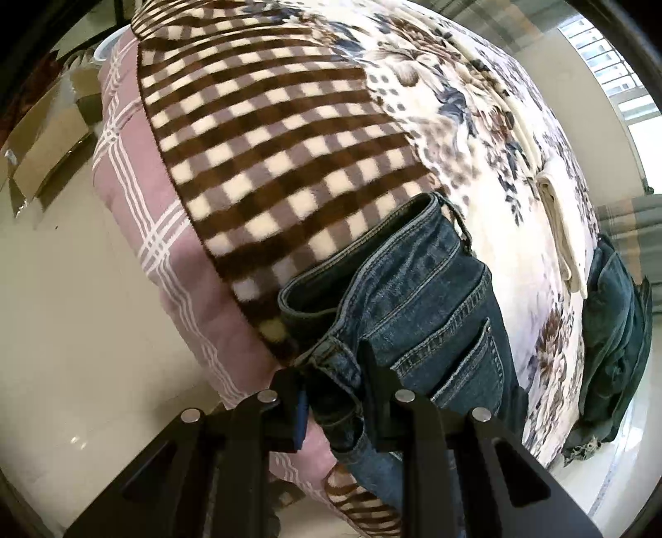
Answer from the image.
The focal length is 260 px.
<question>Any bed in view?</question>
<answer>yes</answer>
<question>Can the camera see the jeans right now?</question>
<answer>yes</answer>
